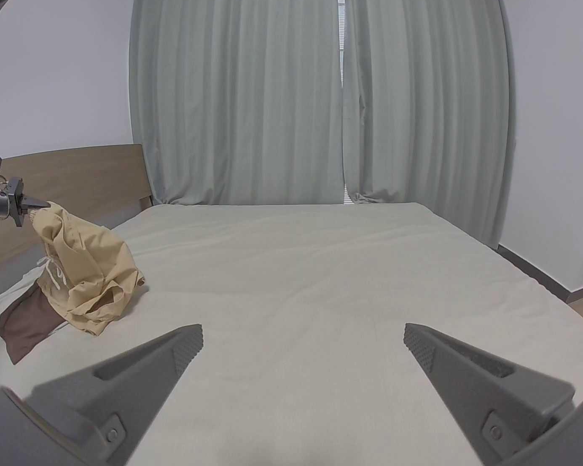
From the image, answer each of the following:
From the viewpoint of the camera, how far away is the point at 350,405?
0.931 ft

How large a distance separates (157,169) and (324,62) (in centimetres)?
138.0

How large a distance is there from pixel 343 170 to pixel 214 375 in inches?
52.13

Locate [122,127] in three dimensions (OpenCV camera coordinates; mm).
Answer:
(-1223, -730, 1227)

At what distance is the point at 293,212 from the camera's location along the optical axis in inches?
49.68

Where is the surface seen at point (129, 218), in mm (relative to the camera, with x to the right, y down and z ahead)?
(-1143, -88, 1334)

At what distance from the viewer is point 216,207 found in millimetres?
1443

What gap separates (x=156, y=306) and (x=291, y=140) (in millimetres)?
1186

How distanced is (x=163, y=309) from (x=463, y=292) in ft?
2.66

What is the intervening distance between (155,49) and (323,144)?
140.6 centimetres

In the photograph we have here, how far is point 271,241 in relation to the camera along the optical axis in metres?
0.89

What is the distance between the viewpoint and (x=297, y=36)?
1.04 meters

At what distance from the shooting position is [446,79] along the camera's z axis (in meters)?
1.03

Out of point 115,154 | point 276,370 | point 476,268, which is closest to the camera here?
point 276,370

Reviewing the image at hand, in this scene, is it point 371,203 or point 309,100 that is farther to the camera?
point 371,203

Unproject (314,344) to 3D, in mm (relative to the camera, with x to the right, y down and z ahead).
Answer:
(44, 223, 410)

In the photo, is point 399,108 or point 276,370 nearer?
point 276,370

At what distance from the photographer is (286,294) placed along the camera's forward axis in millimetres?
569

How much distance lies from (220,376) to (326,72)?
1.51 m

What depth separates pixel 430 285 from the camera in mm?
547

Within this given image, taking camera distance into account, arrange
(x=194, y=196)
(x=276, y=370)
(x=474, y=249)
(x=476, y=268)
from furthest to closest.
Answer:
(x=194, y=196) > (x=474, y=249) > (x=476, y=268) > (x=276, y=370)

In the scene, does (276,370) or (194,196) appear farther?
(194,196)

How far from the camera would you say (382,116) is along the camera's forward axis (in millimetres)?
1170
